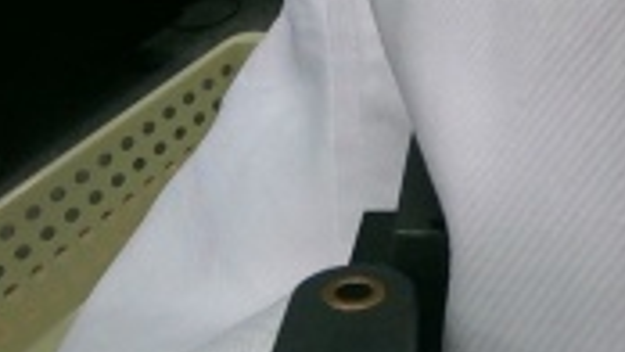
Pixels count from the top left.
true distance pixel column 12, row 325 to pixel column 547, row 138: 427 millimetres.
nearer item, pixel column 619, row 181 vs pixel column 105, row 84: Pixel column 619, row 181.
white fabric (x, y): column 583, row 134
